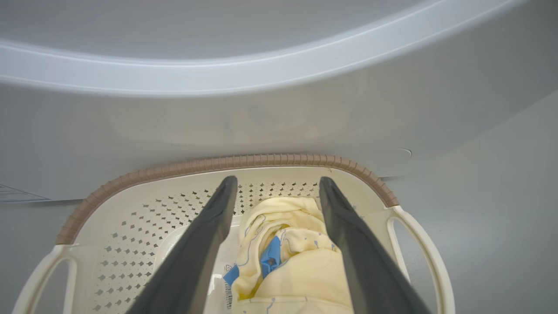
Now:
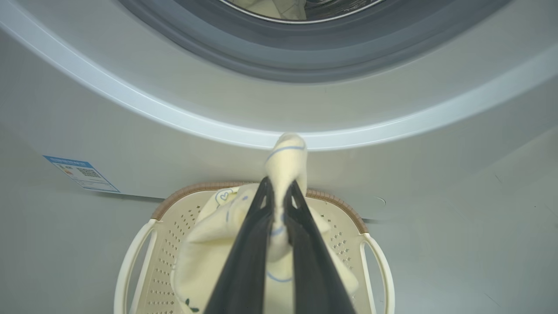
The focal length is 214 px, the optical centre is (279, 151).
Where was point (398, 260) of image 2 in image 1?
[425, 218]
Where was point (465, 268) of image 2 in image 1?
[502, 213]
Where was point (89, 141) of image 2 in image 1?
out of view
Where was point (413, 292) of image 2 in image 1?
[447, 253]
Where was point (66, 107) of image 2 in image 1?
out of view
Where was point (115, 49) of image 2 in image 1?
out of view
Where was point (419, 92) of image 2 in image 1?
out of view
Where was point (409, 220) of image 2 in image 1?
[433, 167]
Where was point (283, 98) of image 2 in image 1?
out of view
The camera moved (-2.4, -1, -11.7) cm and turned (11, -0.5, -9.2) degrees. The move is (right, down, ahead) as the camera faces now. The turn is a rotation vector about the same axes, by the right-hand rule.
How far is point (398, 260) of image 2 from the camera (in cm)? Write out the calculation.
Same point in image 1: (425, 218)
Lens distortion: small
With the camera's turn undone = (425, 218) rotated by (-11, 0.5, 9.2) degrees = (425, 293)
Shift in y = 293 − 260 = 33 px
Pixels from centre = 293 − 151 = 142 px
Depth = (focal length × move down − pixels from centre × move ahead) / shift = (214 × (-1) − 142 × (-11.7)) / 33 = (-214 − (-1661.4)) / 33 = 1447.4 / 33 = 43.9 cm
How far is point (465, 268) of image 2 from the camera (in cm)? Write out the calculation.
Same point in image 1: (502, 213)
Lens distortion: too large to triangulate
Estimated depth ≈ 46.3 cm
